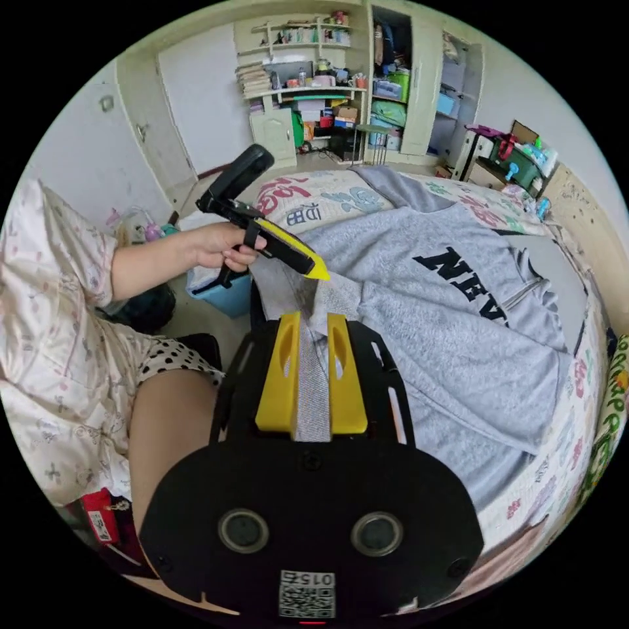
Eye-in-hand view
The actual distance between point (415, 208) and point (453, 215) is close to 19.6 cm.
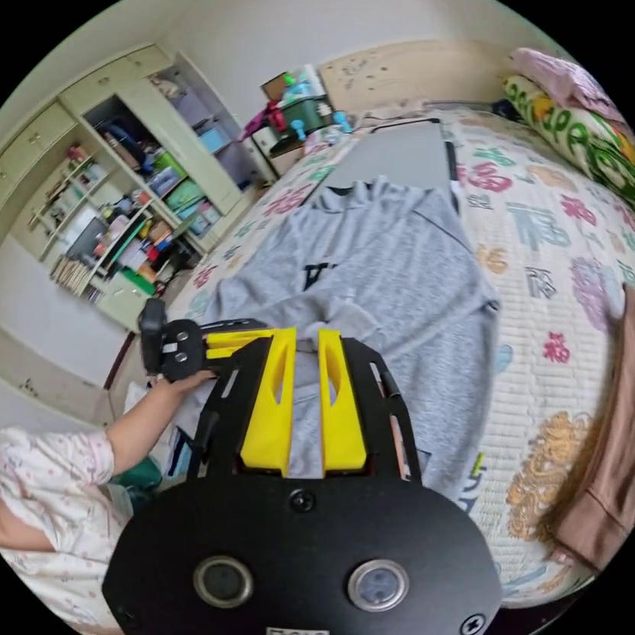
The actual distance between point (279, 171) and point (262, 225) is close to 221.8 cm.
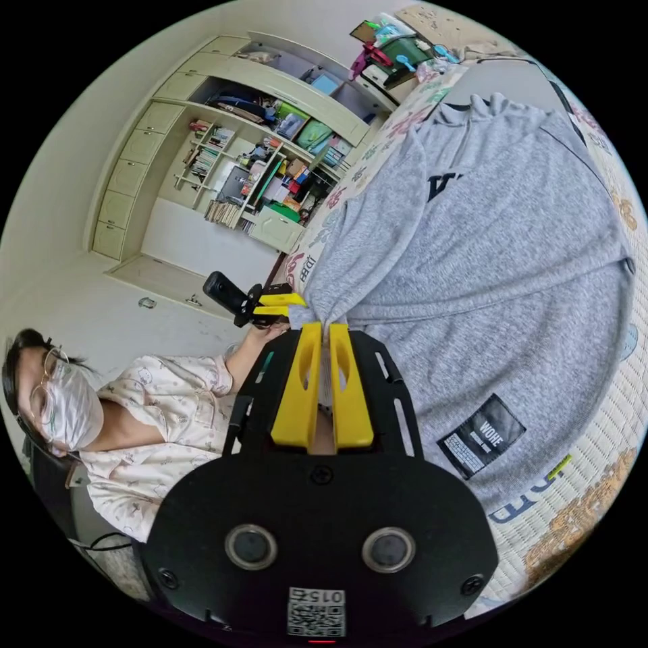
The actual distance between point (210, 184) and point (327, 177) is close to 231.9 cm.
